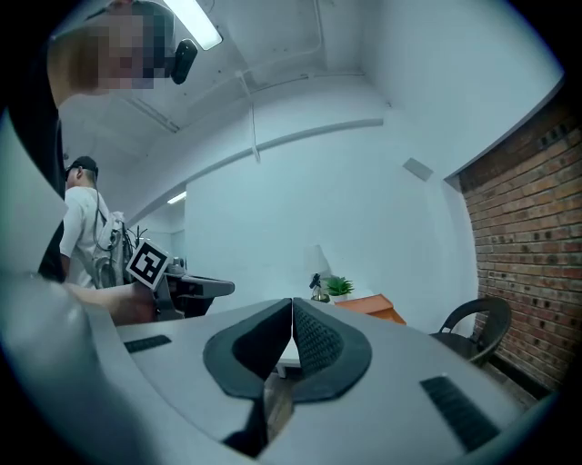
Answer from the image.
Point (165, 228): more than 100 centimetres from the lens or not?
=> Yes
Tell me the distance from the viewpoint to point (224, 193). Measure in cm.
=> Approximately 125.5 centimetres
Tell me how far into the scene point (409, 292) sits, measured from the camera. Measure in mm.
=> Approximately 782 millimetres
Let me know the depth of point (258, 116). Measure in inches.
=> Approximately 48.0 inches
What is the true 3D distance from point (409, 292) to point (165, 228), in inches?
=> Approximately 148.0 inches
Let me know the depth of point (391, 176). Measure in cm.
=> Approximately 91.3 centimetres
